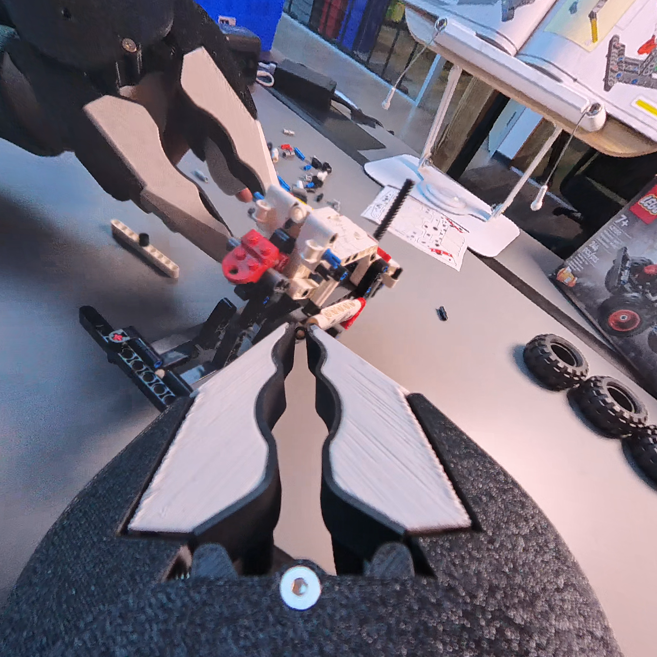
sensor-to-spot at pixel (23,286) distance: 21.8 centimeters
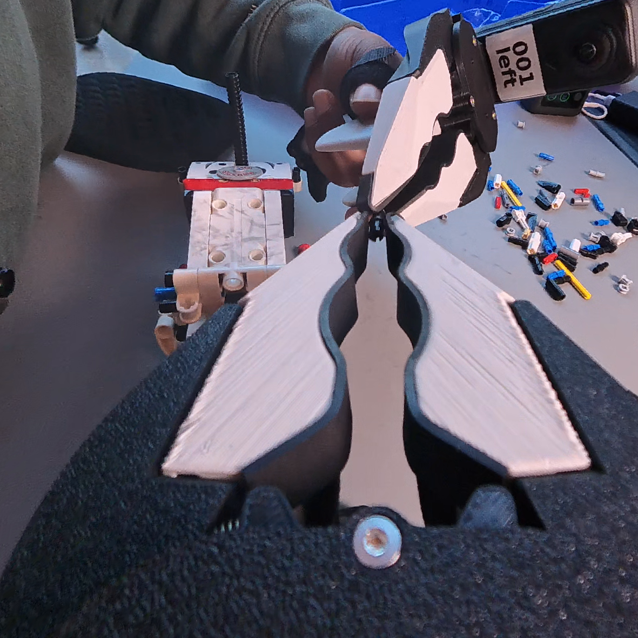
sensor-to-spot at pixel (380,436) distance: 23.0 centimeters
